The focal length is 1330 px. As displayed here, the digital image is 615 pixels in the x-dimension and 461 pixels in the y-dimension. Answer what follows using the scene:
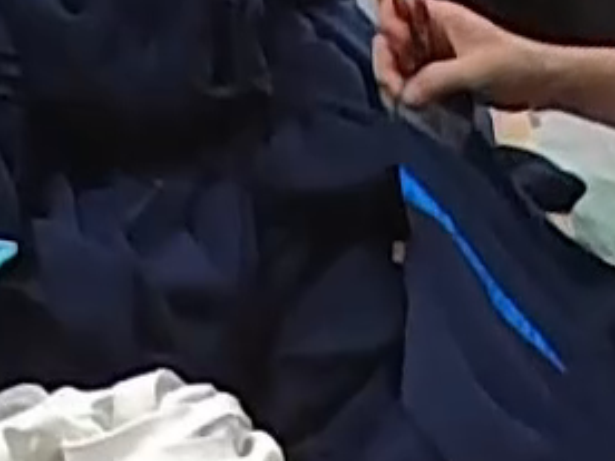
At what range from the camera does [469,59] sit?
848 millimetres

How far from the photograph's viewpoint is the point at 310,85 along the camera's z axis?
90.0 cm

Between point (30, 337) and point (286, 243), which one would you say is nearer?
point (30, 337)

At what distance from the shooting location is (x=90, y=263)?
0.752m

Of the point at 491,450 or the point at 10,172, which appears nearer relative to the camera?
the point at 491,450

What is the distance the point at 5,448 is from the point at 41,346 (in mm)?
119

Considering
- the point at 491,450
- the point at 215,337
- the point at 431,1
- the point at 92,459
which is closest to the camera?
the point at 92,459

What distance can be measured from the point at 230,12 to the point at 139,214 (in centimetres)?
16.1

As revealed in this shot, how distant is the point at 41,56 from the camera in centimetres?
87.4

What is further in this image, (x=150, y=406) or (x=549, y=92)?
(x=549, y=92)

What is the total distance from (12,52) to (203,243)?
7.08 inches

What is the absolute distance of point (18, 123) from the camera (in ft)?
2.739

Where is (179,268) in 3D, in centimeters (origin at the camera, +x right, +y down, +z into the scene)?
(-7.4, 2.2, 78.6)

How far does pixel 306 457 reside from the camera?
742 mm

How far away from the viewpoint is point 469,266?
810 mm

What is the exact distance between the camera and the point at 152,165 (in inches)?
33.45

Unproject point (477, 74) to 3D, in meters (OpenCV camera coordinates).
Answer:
(0.109, -0.100, 0.856)

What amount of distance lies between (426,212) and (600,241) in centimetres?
104.2

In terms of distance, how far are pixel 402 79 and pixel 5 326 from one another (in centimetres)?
30.8

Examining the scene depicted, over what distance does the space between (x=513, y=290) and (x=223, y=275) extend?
180mm

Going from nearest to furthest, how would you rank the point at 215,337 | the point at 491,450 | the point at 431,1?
the point at 491,450 < the point at 215,337 < the point at 431,1

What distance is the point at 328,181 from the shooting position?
859 mm

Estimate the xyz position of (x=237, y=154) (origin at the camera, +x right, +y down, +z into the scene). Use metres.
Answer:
(-0.045, -0.049, 0.877)
